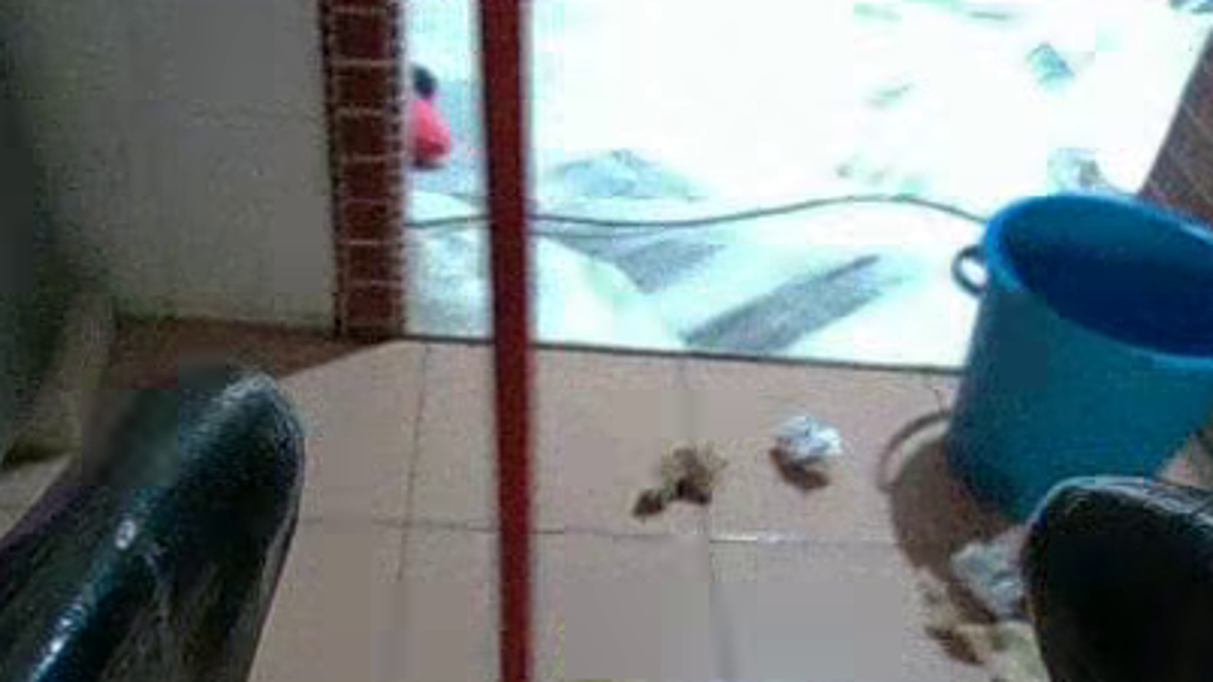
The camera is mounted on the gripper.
Any idea how wide the bucket seen at 1130,369 is in cm? Return JSON.

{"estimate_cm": 33}

How far from the camera would you say the bucket seen at 1130,369 is in cm? Return JSON.

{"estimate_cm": 106}

